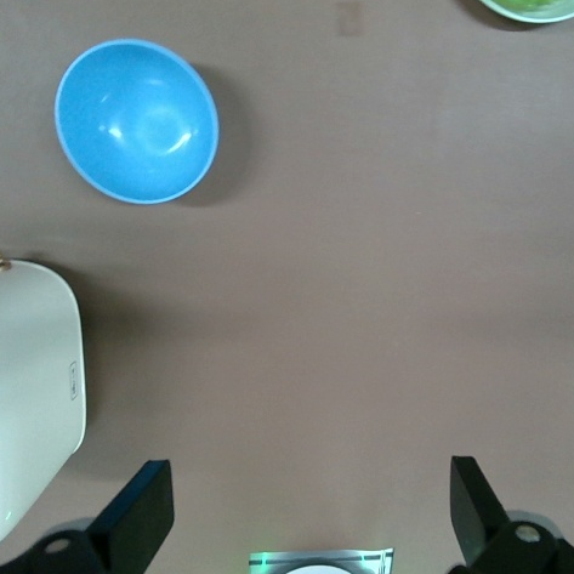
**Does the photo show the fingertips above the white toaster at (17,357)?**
no

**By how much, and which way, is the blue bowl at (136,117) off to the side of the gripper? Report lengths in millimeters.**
left 185 millimeters

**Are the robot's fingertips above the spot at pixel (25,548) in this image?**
yes

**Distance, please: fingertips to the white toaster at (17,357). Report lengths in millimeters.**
350 millimeters

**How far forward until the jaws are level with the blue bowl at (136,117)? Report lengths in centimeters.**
29.4 centimeters

